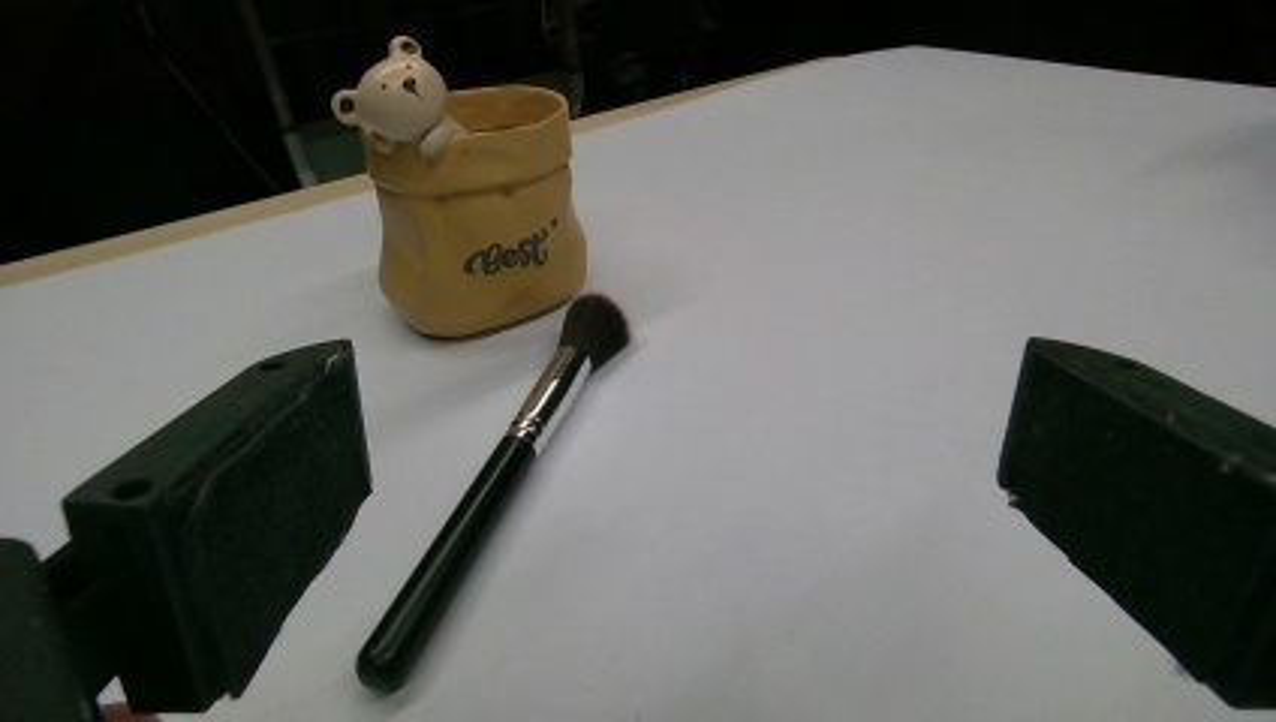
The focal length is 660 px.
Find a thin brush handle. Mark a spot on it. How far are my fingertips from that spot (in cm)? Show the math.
Where the fingertips would meet: pixel (696, 373), depth ≈ 11.2 cm
Thin brush handle: pixel (401, 636), depth ≈ 14.3 cm
Forward = object depth − fingertip depth = 14.3 − 11.2 = 3.1 cm
Right of the fingertips ≈ -6.2 cm
Down from the fingertips ≈ 5.8 cm
Distance = √(forward² + right² + down²) = √(3.1² + (-6.2)² + 5.8²) = 9.0 cm
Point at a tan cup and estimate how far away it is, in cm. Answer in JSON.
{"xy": [480, 227], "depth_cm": 23.1}
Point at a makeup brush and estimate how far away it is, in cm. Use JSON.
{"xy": [591, 341], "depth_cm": 22.7}
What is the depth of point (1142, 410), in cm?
7.1
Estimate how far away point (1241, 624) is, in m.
0.063
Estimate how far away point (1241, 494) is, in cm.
6.1
